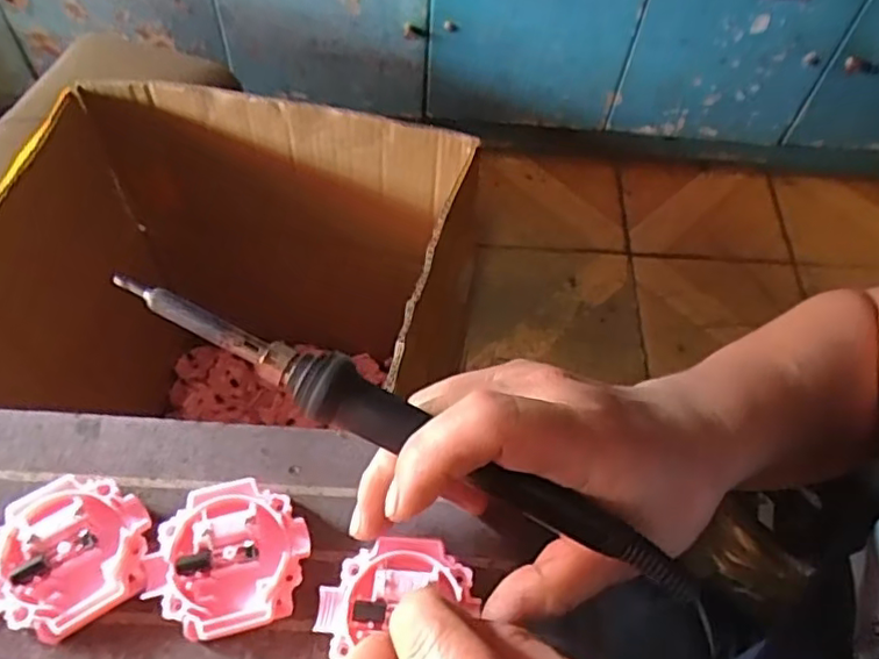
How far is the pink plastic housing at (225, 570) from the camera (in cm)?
25.1
